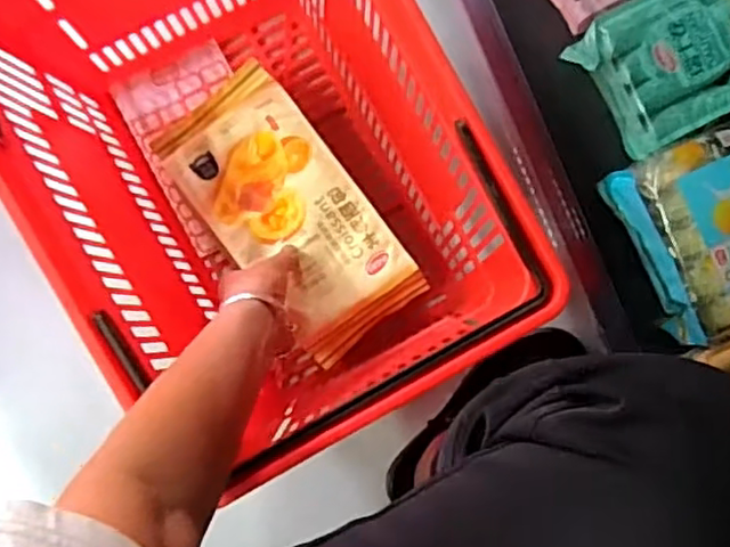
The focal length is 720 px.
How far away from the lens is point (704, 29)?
64.5 centimetres

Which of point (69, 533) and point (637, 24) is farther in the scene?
point (637, 24)

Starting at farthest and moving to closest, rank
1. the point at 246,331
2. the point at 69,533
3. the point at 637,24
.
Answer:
the point at 637,24 > the point at 246,331 > the point at 69,533

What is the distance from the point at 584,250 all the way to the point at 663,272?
100 mm

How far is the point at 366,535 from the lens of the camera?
1.322ft

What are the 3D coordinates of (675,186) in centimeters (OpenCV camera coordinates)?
(28.9, -8.0, 63.7)

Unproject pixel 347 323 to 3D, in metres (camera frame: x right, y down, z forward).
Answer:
(-0.013, 0.052, 0.720)

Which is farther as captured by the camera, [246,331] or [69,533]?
[246,331]

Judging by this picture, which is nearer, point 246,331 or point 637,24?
point 246,331

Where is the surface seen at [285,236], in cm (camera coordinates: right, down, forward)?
(-7.1, -3.2, 71.9)

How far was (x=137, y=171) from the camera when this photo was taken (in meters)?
0.79

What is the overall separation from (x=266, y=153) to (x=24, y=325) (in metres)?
0.37

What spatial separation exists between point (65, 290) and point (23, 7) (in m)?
0.28

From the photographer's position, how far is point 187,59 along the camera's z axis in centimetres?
81.7

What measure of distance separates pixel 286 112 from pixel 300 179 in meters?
0.07

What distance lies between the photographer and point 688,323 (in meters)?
0.64

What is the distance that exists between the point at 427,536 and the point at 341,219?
0.41 metres

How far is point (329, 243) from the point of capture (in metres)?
0.72

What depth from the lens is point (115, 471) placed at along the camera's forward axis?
393 mm

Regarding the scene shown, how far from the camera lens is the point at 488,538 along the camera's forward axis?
346 mm

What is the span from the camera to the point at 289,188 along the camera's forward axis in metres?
0.72

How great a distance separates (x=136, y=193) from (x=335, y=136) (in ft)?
0.69

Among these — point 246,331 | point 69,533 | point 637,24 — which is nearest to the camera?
point 69,533
